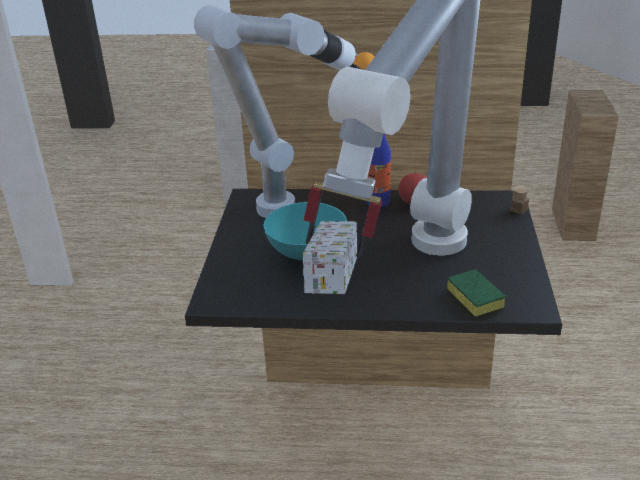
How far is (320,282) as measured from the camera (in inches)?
49.82

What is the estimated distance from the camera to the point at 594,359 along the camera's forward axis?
2.723 metres

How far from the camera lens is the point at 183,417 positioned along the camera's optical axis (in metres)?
2.557

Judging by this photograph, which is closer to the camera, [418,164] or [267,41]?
[267,41]

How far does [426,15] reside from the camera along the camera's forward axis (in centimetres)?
133.5

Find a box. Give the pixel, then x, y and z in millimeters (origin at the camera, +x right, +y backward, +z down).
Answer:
(330, 258), at (17, -1251, 30)

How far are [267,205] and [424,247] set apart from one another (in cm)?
40.0

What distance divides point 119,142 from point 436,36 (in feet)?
11.100

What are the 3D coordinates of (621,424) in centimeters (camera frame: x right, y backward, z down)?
(96.5, -245.8, 59.1)

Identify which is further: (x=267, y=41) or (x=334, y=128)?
(x=334, y=128)

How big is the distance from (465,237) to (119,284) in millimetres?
1925

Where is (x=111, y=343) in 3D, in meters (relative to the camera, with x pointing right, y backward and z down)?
(-0.787, -2.898, 0.391)

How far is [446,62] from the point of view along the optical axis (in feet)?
4.988

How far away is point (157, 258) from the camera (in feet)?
11.100

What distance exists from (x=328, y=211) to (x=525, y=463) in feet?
3.673

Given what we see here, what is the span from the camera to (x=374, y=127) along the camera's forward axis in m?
1.243

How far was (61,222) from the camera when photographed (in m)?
3.682

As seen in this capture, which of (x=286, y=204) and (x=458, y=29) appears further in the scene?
(x=286, y=204)
